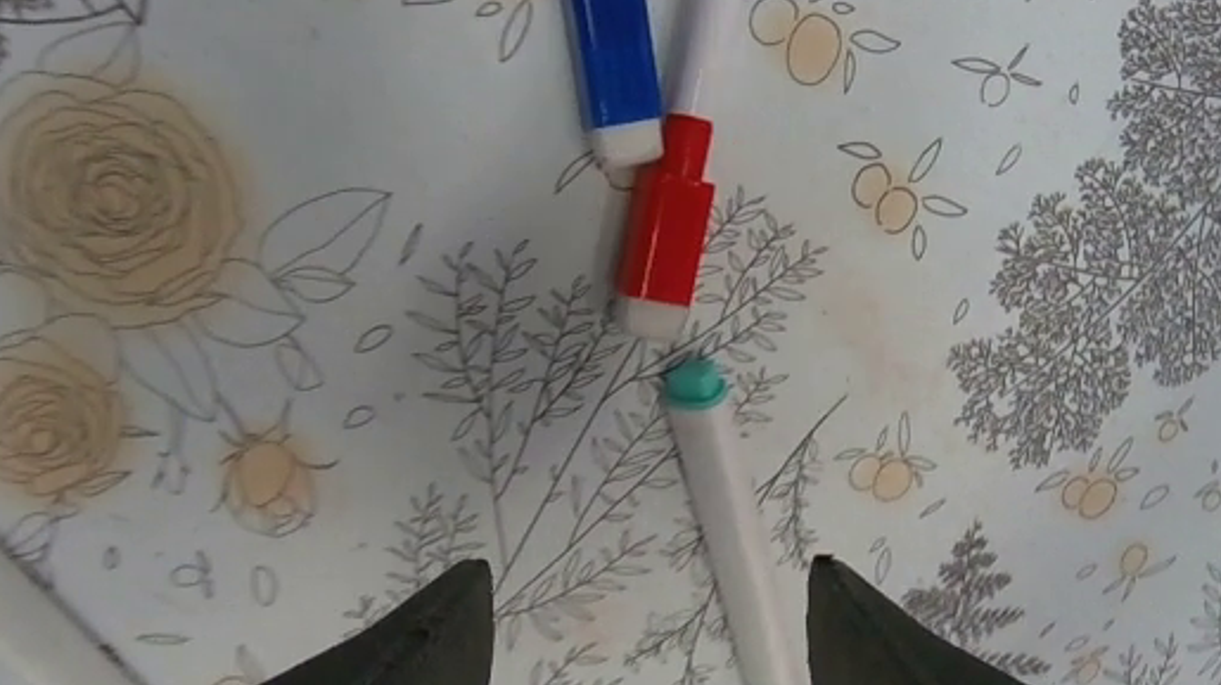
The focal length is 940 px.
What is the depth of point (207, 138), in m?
0.16
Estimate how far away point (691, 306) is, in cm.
18.8
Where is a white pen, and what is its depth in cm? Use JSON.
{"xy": [721, 494], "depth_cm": 19.9}
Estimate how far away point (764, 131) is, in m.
0.18
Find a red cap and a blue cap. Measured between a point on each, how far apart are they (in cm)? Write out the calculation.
Red cap: pixel (665, 235), depth ≈ 17.0 cm
Blue cap: pixel (605, 3), depth ≈ 15.5 cm
Gap in the image plane ≈ 3.7 cm
Depth gap = 17.0 − 15.5 = 1.5 cm
Distance = √(gap in the image plane² + depth gap²) = √(3.7² + 1.5²) = 4.0 cm
